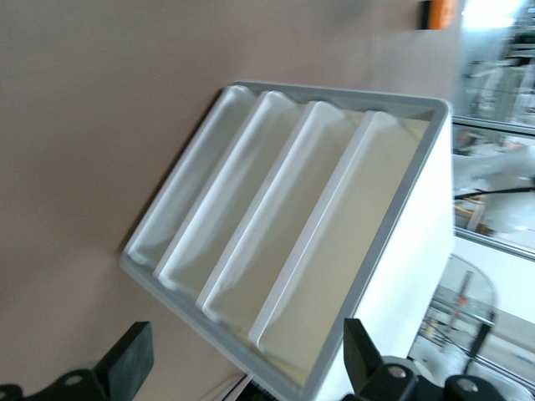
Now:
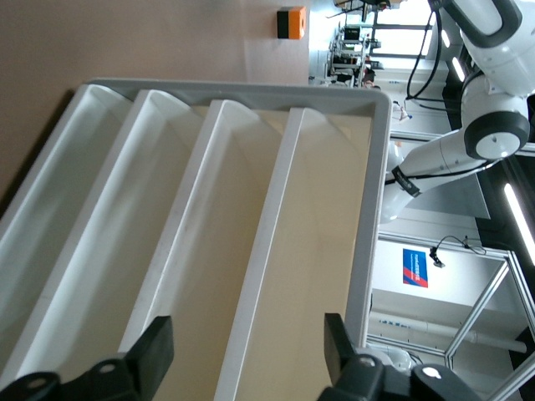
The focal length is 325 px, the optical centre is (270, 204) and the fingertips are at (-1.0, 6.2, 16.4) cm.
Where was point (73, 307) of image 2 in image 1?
[200, 233]
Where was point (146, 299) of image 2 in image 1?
[238, 235]
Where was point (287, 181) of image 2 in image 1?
[350, 169]
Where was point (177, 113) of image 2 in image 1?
[287, 108]
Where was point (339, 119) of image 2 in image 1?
[409, 121]
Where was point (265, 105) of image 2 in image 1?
[350, 107]
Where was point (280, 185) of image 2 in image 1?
[342, 171]
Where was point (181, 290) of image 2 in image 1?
[264, 235]
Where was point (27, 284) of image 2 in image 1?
[178, 215]
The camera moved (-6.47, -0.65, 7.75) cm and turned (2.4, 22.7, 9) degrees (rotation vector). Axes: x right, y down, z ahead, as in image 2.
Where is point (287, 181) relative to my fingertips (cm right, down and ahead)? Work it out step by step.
Match in image 1: (350, 169)
Lens distortion: small
With the camera's turn undone = (350, 169) rotated by (-2.4, -22.7, -9) degrees = (214, 181)
Parallax in x = 214 - 287 = -73 px
Pixels from centre = 214 - 270 = -56 px
Depth = (focal length · move right - pixels from centre · move ahead) / parallax = (325 · (-6.47) - (-56) · 7.75) / (-73) = (-2102.75 - (-434)) / (-73) = -1668.75 / (-73) = 22.9 cm
Right of the camera = (x - centre x) · depth / focal length = (287 - 270) · 22.9 / 325 = 1.2 cm
Down from the camera = (y - centre y) · depth / focal length = (181 - 204) · 22.9 / 325 = -1.6 cm
From the fingertips = (right, down, depth) - fingertips = (1.2, -1.6, 22.9) - (-1.0, 6.2, 16.4) = (2.2, -7.8, 6.5) cm
Between the fingers? no
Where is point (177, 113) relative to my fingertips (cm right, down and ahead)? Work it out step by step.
Match in image 1: (287, 108)
Lens distortion: small
With the camera's turn undone = (287, 108) rotated by (-2.4, -22.7, -9) degrees = (139, 126)
Parallax in x = 139 - 177 = -38 px
Pixels from centre = 139 - 270 = -131 px
Depth = (focal length · move right - pixels from centre · move ahead) / parallax = (325 · (-6.47) - (-131) · 7.75) / (-38) = (-2102.75 - (-1015.25)) / (-38) = -1087.5 / (-38) = 28.6 cm
Right of the camera = (x - centre x) · depth / focal length = (177 - 270) · 28.6 / 325 = -8.2 cm
Down from the camera = (y - centre y) · depth / focal length = (113 - 204) · 28.6 / 325 = -8.0 cm
From the fingertips = (right, down, depth) - fingertips = (-8.2, -8.0, 28.6) - (-1.0, 6.2, 16.4) = (-7.2, -14.2, 12.2) cm
Between the fingers? no
